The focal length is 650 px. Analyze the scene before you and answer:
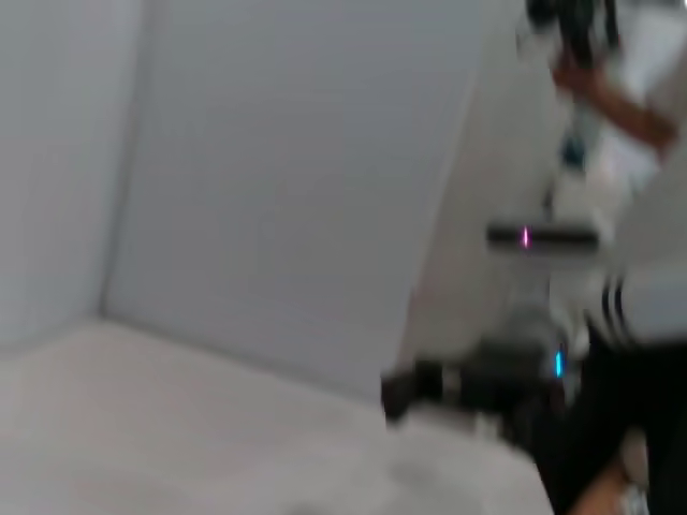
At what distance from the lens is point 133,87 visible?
77.3 centimetres

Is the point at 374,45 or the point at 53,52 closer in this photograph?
the point at 53,52

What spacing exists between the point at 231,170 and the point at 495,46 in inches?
43.46

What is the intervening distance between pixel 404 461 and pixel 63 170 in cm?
45.8

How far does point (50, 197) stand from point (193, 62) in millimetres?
225

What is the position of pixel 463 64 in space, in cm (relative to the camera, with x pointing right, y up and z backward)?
(14.0, 21.6, -72.8)

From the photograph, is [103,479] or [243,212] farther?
[243,212]

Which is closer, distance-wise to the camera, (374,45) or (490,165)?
(374,45)

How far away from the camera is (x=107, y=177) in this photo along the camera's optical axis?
2.537ft

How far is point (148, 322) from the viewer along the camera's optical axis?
81.9cm

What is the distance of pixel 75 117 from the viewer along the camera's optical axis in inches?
26.44

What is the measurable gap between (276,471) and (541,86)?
136.7 cm

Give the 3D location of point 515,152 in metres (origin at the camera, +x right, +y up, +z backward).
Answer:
(0.462, 0.277, -1.697)

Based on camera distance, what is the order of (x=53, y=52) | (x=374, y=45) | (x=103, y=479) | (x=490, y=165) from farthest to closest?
(x=490, y=165)
(x=374, y=45)
(x=53, y=52)
(x=103, y=479)

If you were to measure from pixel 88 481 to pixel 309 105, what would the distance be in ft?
1.49

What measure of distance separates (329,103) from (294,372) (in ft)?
1.07

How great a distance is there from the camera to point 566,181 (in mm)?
1665

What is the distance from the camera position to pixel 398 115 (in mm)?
744

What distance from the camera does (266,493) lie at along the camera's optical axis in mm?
551

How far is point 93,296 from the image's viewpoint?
2.670ft

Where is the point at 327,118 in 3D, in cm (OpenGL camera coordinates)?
(-1.0, 16.3, -75.3)

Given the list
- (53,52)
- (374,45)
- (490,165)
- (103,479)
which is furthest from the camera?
(490,165)

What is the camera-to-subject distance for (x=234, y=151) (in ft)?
2.54
